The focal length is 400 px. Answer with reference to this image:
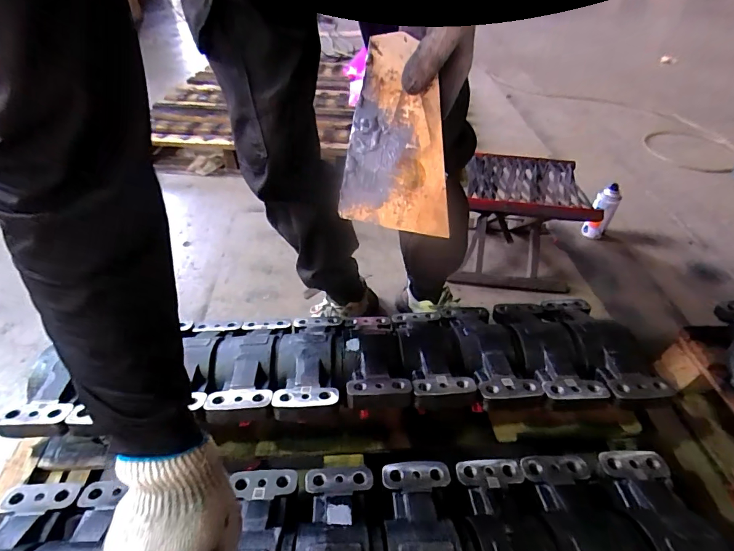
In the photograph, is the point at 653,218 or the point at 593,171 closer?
the point at 653,218

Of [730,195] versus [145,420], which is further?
[730,195]

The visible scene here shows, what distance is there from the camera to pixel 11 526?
0.430 meters

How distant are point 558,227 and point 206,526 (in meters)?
1.185

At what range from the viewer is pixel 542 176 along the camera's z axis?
998 millimetres

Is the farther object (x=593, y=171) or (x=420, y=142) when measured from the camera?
(x=593, y=171)

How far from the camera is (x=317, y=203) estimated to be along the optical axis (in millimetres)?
605

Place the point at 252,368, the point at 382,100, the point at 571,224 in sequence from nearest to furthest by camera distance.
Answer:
the point at 382,100, the point at 252,368, the point at 571,224

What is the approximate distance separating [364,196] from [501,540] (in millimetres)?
382

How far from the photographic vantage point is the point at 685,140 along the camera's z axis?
1638 mm

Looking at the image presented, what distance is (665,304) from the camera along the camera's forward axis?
99.2cm

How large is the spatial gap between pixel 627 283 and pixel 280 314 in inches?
35.95

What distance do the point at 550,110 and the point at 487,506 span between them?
6.553 feet

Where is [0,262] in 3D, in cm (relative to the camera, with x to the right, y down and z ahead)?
(-93.4, -3.4, 101.1)

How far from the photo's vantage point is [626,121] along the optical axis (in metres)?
1.787

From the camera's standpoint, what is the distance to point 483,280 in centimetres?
102.0

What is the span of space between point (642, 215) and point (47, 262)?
62.77 inches

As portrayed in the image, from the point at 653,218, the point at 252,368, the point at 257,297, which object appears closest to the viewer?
the point at 252,368

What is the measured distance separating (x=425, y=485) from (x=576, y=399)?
0.234m

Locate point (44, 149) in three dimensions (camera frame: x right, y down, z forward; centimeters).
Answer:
(-19.1, -7.4, 23.4)

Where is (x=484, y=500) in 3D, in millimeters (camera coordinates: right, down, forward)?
(141, 268, 473)

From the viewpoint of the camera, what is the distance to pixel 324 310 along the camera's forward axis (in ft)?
2.605

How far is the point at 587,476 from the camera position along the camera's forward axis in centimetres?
50.6
